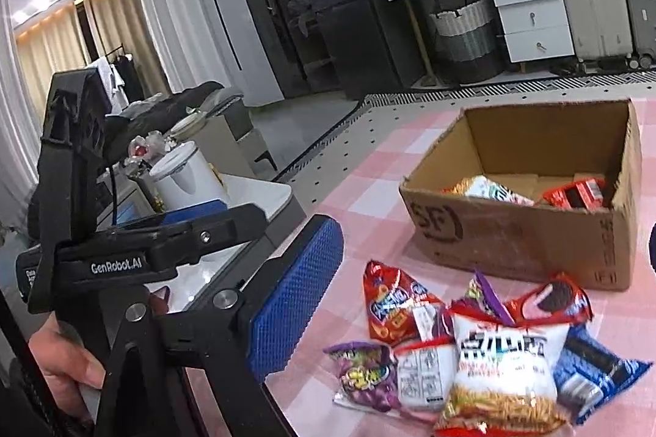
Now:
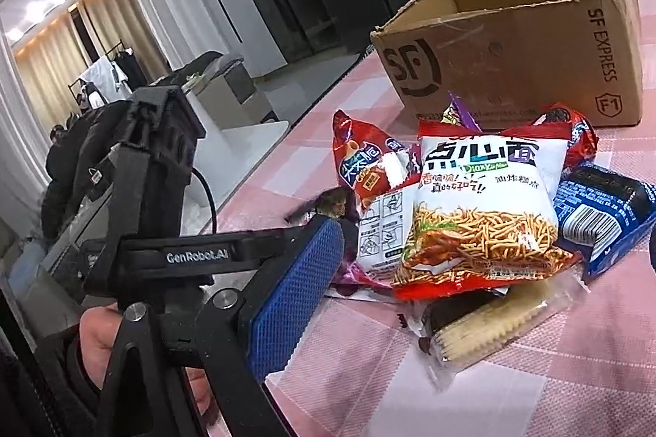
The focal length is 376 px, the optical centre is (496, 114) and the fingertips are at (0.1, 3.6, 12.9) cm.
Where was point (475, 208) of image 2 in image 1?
[499, 390]
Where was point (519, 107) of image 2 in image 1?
[529, 269]
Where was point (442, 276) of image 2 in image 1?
[472, 425]
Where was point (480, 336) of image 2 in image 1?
out of view
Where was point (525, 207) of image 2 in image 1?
[535, 390]
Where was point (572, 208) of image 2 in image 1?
[568, 375]
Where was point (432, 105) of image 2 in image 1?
[451, 250]
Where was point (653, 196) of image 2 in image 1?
[630, 369]
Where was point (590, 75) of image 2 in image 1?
[593, 259]
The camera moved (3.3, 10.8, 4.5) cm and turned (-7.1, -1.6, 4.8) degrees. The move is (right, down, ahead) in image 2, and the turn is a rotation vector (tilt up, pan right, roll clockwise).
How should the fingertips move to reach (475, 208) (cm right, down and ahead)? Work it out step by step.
Same point in image 1: (499, 390)
Lens distortion: too large to triangulate
Depth by eye ≈ 16.6 cm
Right of the camera ≈ -1.0 cm
Down from the camera ≈ 4.3 cm
From the fingertips = (right, down, depth) - fingertips = (-1.0, 4.3, 16.6) - (0.1, 3.6, 12.9) = (-1.1, 0.7, 3.7) cm
Between the fingers? no
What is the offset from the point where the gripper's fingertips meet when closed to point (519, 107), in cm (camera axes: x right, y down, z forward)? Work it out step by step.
Same point in image 1: (529, 269)
Lens distortion: too large to triangulate
Depth by eye ≈ 31.4 cm
Right of the camera = (x - centre x) * depth / focal length = (519 - 496) * 31.4 / 376 = 1.9 cm
Down from the camera = (y - centre y) * depth / focal length = (107 - 114) * 31.4 / 376 = -0.6 cm
From the fingertips = (right, down, depth) - fingertips = (1.9, -0.6, 31.4) - (0.1, 3.6, 12.9) = (1.8, -4.2, 18.5) cm
Between the fingers? no
